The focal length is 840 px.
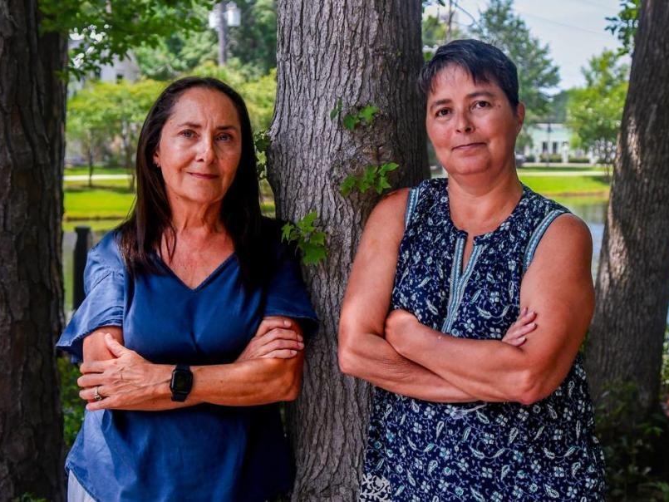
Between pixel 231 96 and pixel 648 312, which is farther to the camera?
pixel 648 312

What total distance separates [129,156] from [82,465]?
31.4 meters

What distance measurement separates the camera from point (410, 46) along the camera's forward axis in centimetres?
289

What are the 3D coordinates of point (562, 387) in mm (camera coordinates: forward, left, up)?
(2355, -642, -386)

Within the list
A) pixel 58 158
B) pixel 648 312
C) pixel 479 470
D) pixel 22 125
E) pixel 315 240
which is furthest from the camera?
pixel 58 158

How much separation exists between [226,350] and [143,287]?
0.31 meters

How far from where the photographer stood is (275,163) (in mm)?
2907

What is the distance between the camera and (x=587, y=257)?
2.30m

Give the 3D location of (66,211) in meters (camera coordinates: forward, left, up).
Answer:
(25.63, 8.08, 1.19)

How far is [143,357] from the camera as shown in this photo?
246 cm

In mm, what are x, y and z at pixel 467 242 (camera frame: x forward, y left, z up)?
(2411, -383, 25)

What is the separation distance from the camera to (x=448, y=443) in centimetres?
230

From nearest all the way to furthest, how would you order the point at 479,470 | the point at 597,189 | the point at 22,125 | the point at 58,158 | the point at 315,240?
the point at 479,470
the point at 315,240
the point at 22,125
the point at 58,158
the point at 597,189

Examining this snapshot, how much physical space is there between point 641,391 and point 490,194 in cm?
346

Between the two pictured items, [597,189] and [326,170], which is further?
[597,189]

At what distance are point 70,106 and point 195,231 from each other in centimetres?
2985

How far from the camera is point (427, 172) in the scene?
10.2 feet

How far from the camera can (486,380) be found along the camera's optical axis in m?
2.22

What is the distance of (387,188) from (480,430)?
877 mm

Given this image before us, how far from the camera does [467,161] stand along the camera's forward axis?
2352mm

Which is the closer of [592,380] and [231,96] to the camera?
[231,96]

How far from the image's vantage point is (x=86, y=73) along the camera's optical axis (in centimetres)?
648

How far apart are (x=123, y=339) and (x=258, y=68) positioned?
3369 cm
